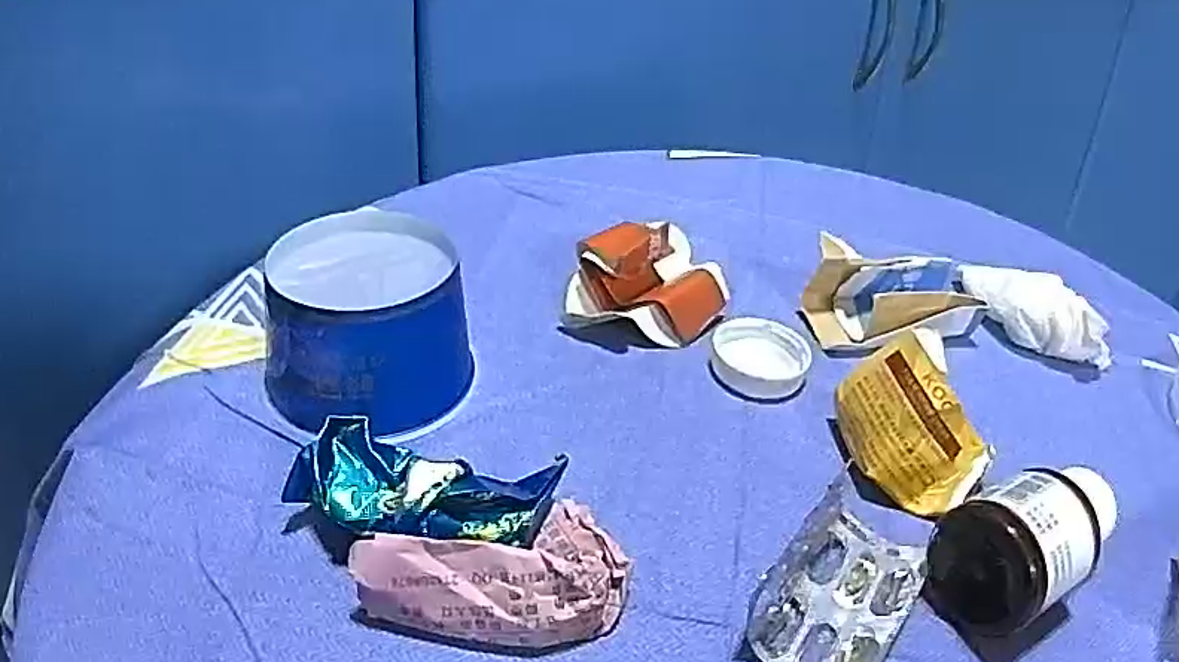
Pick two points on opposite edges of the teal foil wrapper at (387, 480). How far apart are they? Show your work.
Real size ≈ 8.0 cm
Opposite edges: (294, 463), (545, 511)
Apparent size = sqrt((545 - 294)^2 + (511 - 463)^2) = 256 px
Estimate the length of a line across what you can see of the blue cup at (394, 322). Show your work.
Real size ≈ 6.9 cm
Opposite edges: (269, 324), (467, 321)
Apparent size = sqrt((467 - 269)^2 + (324 - 321)^2) = 198 px
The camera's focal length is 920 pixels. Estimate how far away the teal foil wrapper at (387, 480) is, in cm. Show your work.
Distance = focal length * real size / apparent size = 920 * 8.0 / 256 = 28.8 cm
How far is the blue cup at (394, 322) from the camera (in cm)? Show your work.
Distance = focal length * real size / apparent size = 920 * 6.9 / 198 = 32.1 cm
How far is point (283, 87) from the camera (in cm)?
46.2
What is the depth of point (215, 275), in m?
0.516
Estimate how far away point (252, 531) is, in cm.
28.5
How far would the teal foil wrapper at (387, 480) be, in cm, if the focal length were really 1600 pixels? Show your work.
Distance = focal length * real size / apparent size = 1600 * 8.0 / 256 = 50.0 cm
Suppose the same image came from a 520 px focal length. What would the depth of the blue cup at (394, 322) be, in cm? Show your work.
Distance = focal length * real size / apparent size = 520 * 6.9 / 198 = 18.1 cm
